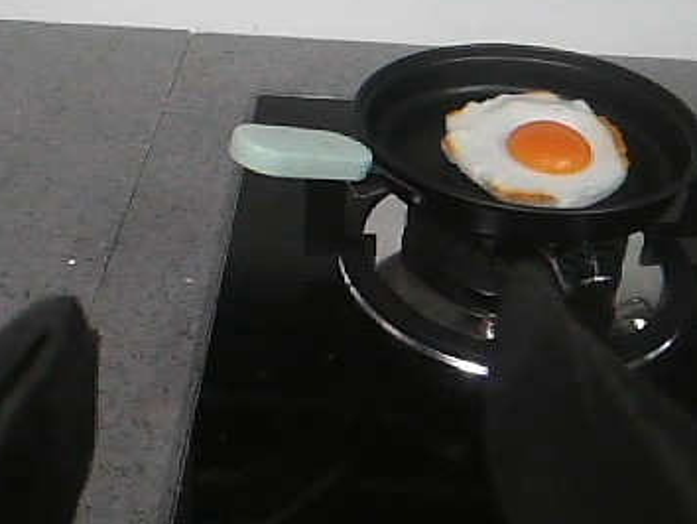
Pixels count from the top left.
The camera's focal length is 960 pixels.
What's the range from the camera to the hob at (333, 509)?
~0.389 m
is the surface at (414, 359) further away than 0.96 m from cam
No
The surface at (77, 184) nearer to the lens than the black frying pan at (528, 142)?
No
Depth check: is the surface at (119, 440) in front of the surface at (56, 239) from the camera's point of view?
Yes
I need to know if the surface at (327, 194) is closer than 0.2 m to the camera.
No
